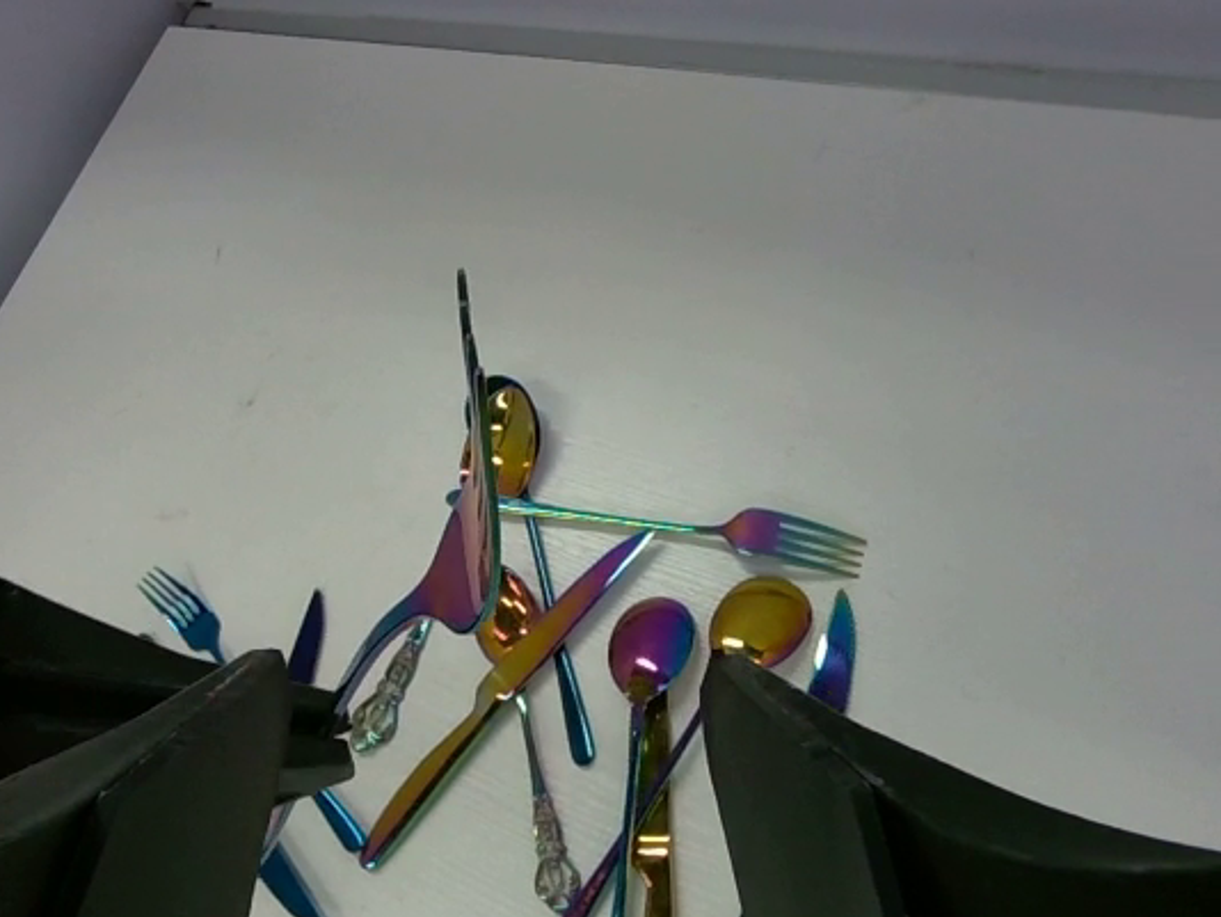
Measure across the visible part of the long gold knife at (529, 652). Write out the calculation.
True size: about 20.2 cm
Opposite edges: (359, 858), (622, 541)
Size in pixels = sqrt((622 - 359)^2 + (858 - 541)^2) = 412 px
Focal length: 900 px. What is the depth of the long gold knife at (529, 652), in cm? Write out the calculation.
Depth = focal length * true size / size in pixels = 900 * 20.2 / 412 = 44.1 cm
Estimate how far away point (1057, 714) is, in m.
0.36
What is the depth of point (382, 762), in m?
0.46
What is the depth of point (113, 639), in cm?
17.0
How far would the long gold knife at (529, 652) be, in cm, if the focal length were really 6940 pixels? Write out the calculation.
Depth = focal length * true size / size in pixels = 6940 * 20.2 / 412 = 340.3 cm
